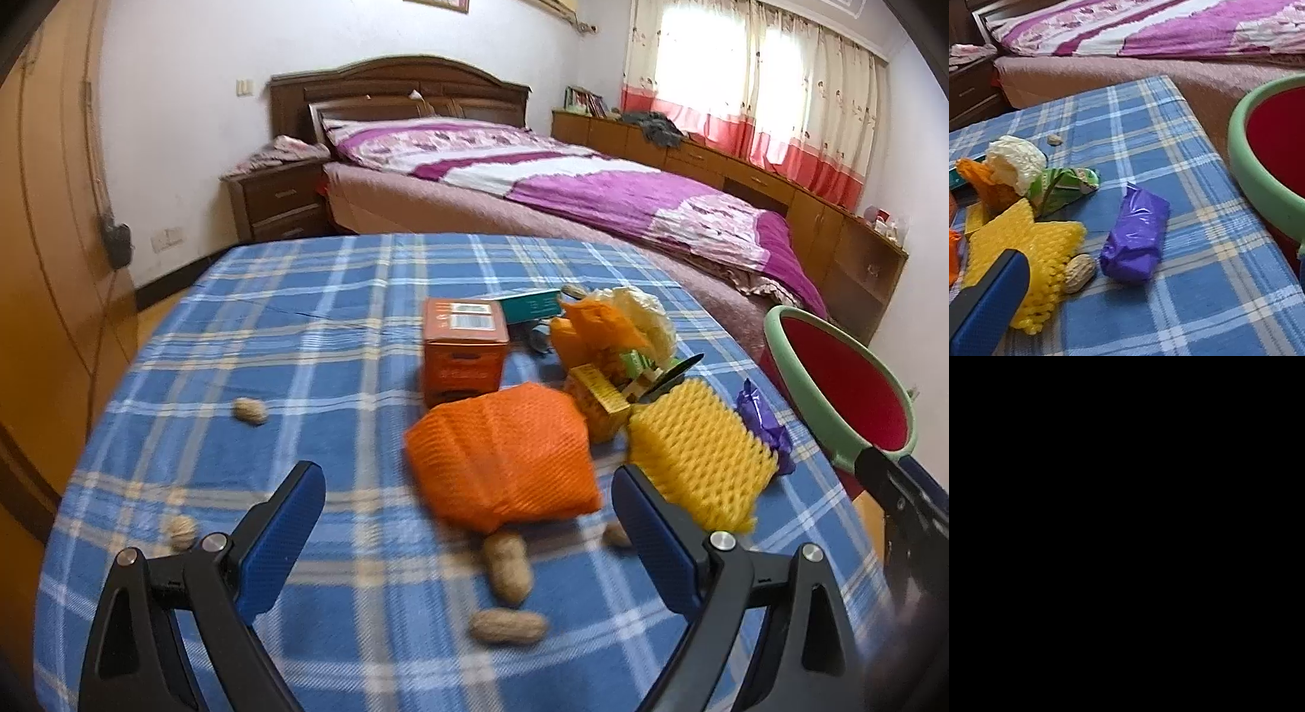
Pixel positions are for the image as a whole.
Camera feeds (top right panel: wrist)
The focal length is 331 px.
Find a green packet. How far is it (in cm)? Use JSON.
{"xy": [1069, 184], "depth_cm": 25.2}
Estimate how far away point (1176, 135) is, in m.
0.336
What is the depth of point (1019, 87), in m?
1.528
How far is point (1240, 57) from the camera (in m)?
0.777
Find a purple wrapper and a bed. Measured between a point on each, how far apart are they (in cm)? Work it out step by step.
Purple wrapper: at (1136, 235), depth ≈ 19.1 cm
Bed: at (1216, 26), depth ≈ 85.3 cm
Gap across the image ≈ 43.9 cm
Depth gap = 85.3 − 19.1 = 66.2 cm
Straight-line distance = √(gap across the image² + depth gap²) = √(43.9² + 66.2²) = 79.4 cm
